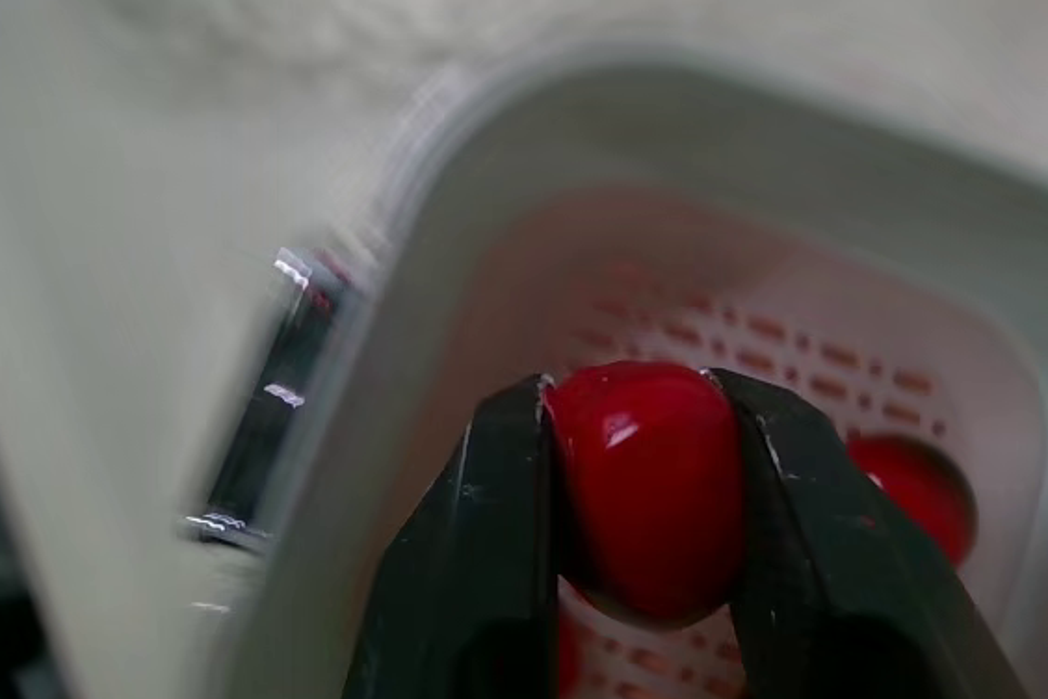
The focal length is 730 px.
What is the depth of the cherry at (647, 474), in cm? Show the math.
True size ~ 2.8 cm
Endpoints: (637, 363), (661, 625)
Size in pixels = sqrt((661 - 637)**2 + (625 - 363)**2) = 263 px
Distance from the camera = focal length * true size / size in pixels = 730 * 2.8 / 263 = 7.8 cm
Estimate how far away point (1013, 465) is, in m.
0.15
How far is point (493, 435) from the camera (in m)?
0.08
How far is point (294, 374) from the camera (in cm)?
10.8
